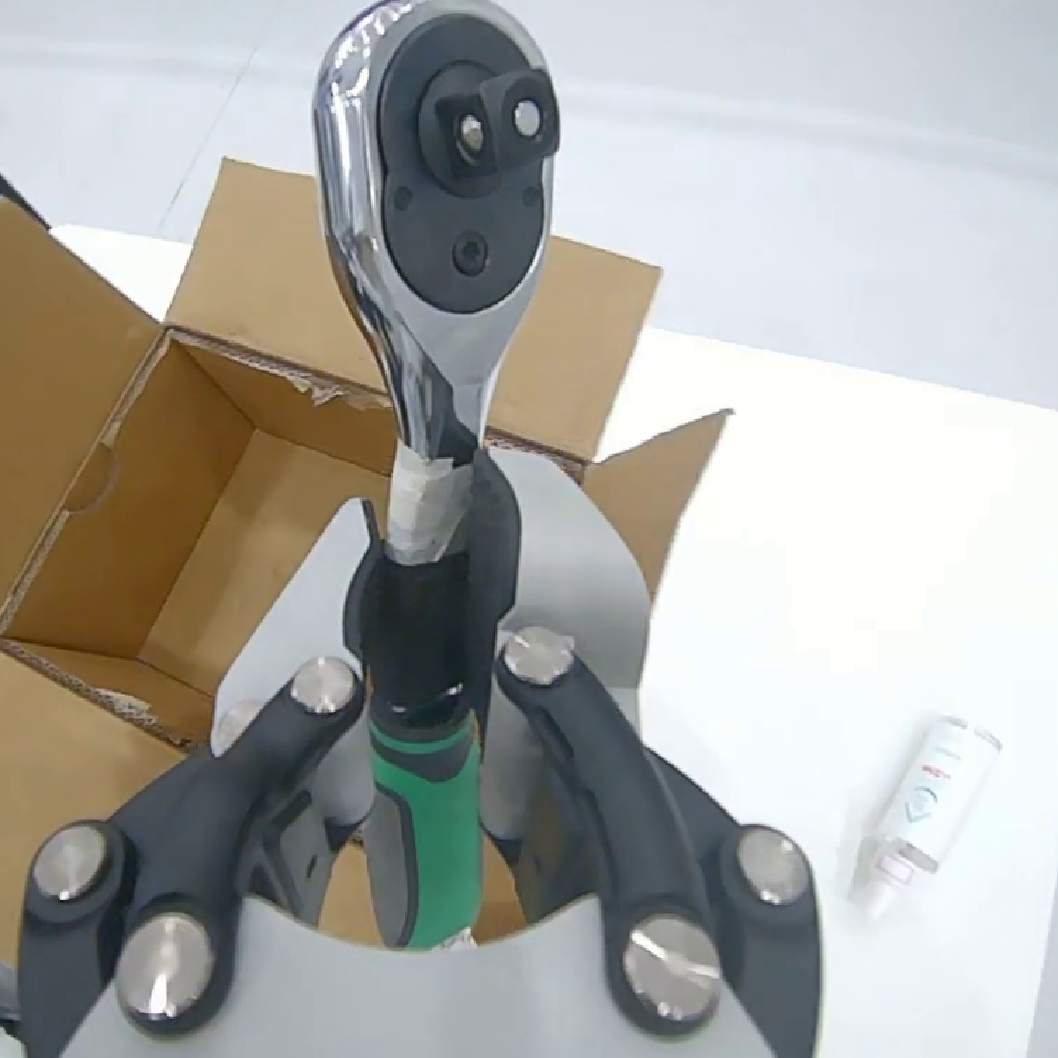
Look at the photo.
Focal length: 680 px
What's the range from the camera to the table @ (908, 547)?
=> 48.8 centimetres.
depth check: the box vs the wrench, which is farther
=> The box.
How long do you think the small white bottle is?
=> 13.7 centimetres.
